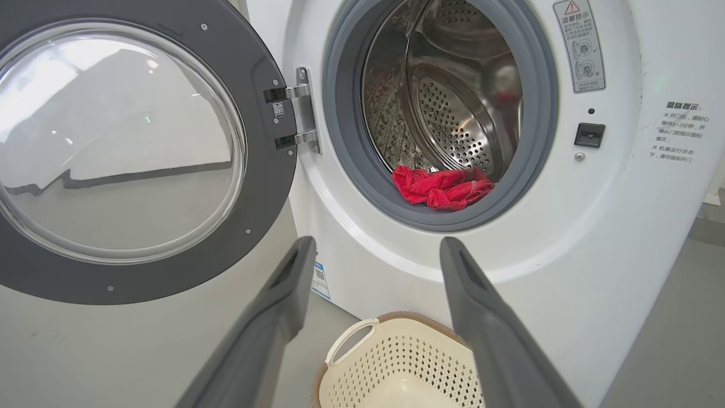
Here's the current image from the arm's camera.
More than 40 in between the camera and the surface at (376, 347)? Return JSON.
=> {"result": false}
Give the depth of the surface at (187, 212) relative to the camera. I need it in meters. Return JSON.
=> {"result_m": 0.467}
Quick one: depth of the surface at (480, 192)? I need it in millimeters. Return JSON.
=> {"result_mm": 471}
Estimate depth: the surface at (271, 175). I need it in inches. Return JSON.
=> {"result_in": 20.6}
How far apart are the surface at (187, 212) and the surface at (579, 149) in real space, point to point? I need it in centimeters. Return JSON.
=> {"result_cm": 50.6}
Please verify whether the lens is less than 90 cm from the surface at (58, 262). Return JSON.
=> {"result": true}
